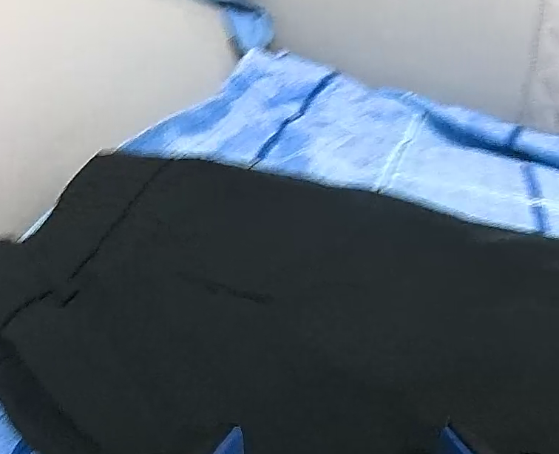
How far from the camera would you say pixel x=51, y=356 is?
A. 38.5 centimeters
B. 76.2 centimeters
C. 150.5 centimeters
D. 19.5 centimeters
D

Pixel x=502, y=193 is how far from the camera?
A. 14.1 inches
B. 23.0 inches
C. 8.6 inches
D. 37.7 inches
A

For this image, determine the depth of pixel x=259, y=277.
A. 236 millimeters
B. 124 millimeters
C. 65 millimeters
A

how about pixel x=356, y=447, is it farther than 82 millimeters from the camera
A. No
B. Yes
B

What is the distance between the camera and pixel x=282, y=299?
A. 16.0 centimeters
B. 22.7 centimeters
B

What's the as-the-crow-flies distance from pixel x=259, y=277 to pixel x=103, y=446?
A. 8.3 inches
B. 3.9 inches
B

